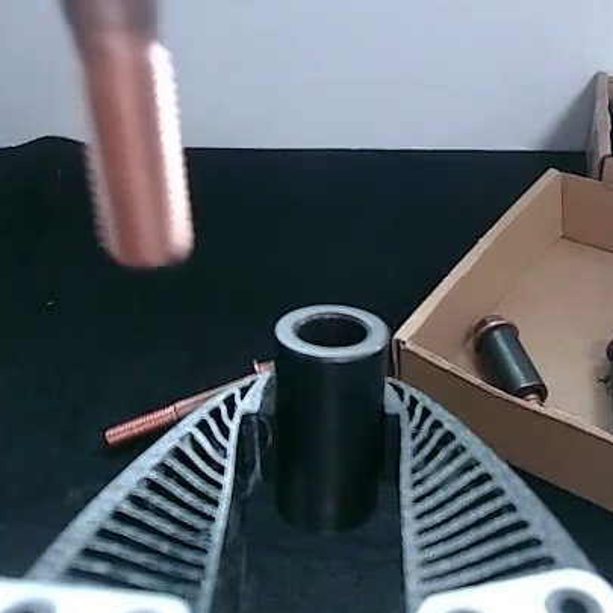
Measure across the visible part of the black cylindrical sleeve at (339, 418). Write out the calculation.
Actual size ≈ 1.9 cm
Edges: (276, 418), (385, 418)
Apparent size = 385 - 276 = 109 px
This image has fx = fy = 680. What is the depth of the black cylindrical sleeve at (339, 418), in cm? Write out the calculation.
Distance = focal length · actual size / apparent size = 680 · 1.9 / 109 = 11.9 cm
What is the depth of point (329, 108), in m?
0.468
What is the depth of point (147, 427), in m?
0.293
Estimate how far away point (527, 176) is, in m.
0.439
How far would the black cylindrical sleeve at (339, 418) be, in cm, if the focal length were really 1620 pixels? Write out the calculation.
Distance = focal length · actual size / apparent size = 1620 · 1.9 / 109 = 28.2 cm
